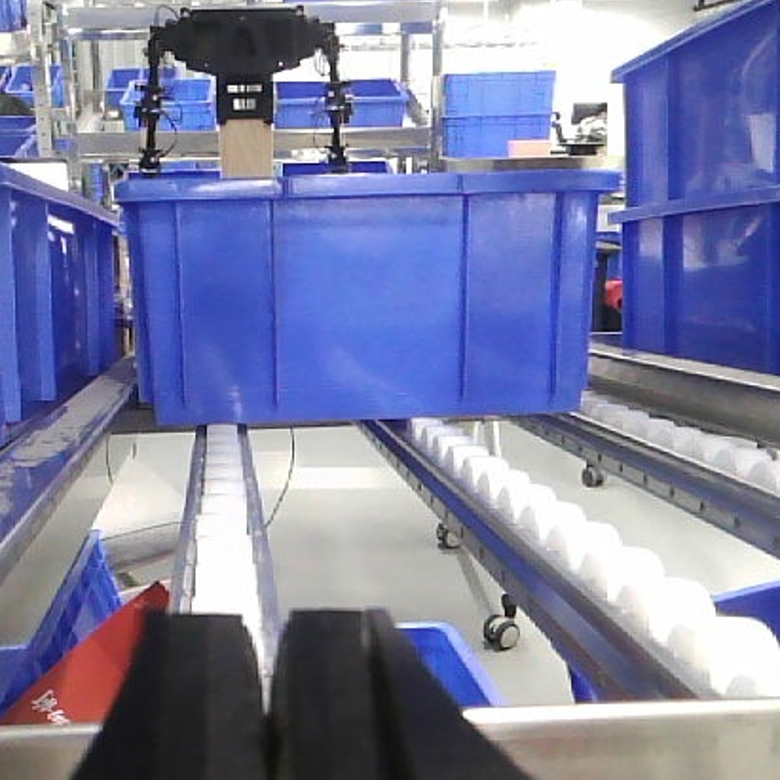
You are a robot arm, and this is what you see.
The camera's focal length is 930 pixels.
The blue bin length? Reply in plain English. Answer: That's around 33.0 cm.
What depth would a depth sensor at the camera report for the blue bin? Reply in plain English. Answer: Roughly 66.1 cm from the viewpoint.
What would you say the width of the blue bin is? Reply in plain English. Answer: Close to 17.4 cm.
